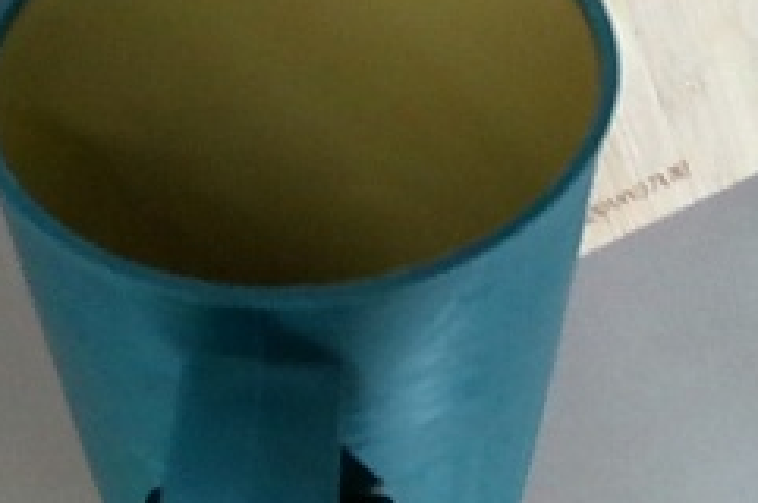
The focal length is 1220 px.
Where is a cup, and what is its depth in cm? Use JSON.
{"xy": [294, 105], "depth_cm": 20.7}
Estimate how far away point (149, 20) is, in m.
0.184
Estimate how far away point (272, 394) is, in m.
0.132
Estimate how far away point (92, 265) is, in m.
0.133
